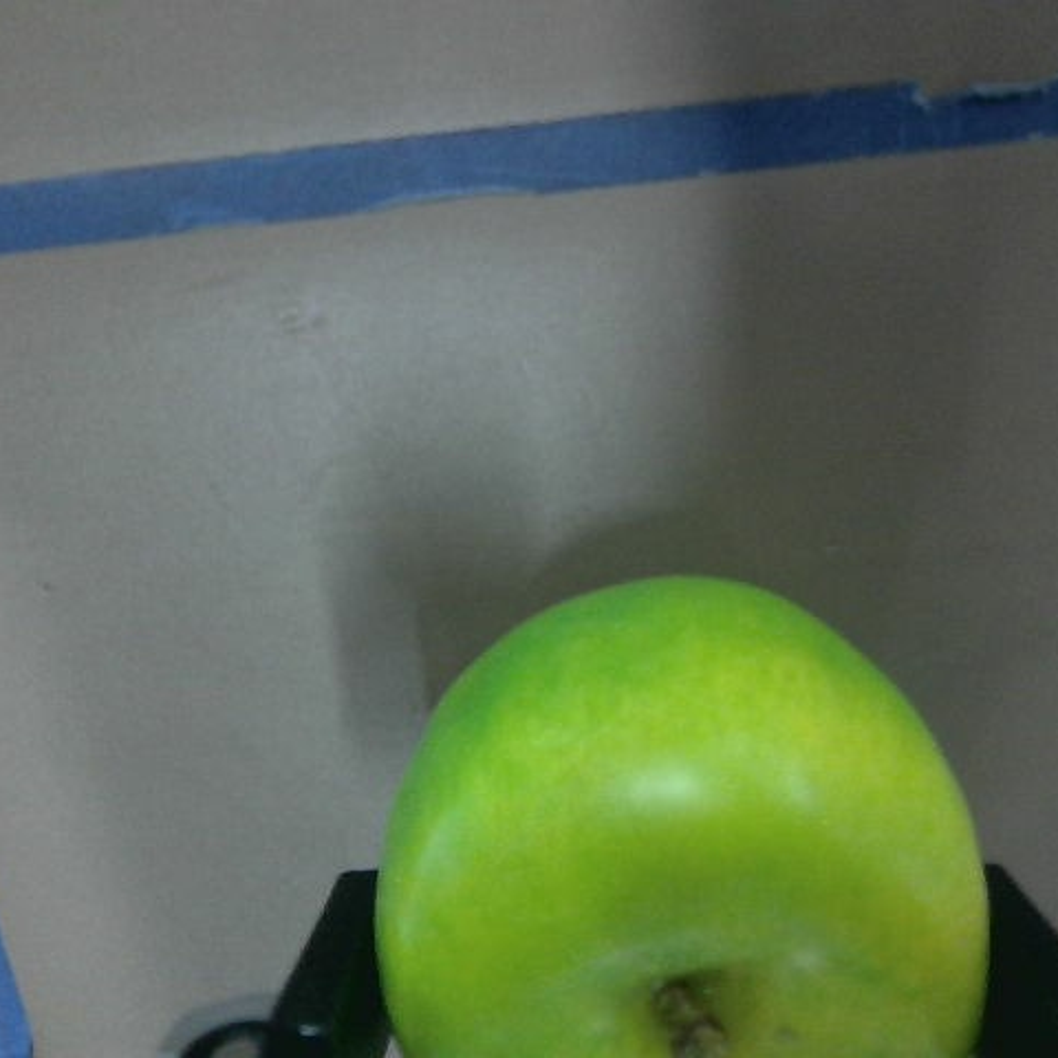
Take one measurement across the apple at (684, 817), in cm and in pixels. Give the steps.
Physical span ≈ 7.3 cm
Endpoints: (391, 817), (968, 817)
Span in the image = 968 - 391 = 577 px
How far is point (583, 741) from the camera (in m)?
0.12
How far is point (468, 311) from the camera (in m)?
0.16
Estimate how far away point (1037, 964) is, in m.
0.12
